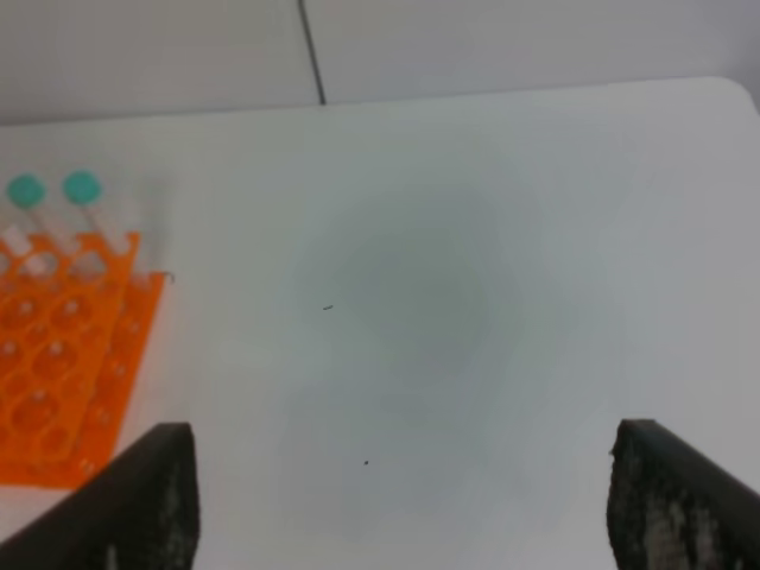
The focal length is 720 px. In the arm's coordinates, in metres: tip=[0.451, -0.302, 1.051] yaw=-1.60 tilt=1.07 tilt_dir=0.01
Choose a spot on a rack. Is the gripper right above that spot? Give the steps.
Rack: pixel (58, 368)
Spot straight below the gripper: below the picture
Error right in the picture ≈ -0.205 m
Error up in the picture ≈ 0.187 m
Picture right, in the arm's axes = (cos(yaw), sin(yaw)) = (cos(-1.60), sin(-1.60)) = (-0.029, -1.000)
Picture up, in the arm's axes = (-sin(yaw), cos(yaw)) = (1.000, -0.029)
Move = error right × picture right + error up × picture up = -0.205 × (-0.029, -1.000) + 0.187 × (1.000, -0.029) = (0.193, 0.200) m
Goal = tip + move = (0.451, -0.302) + (0.193, 0.200) = (0.644, -0.102) m
Distance to move = √(0.193² + 0.200²) = 0.278 m
Lined up (within 0.02 m)? 0.278 ≥ 0.02, so no
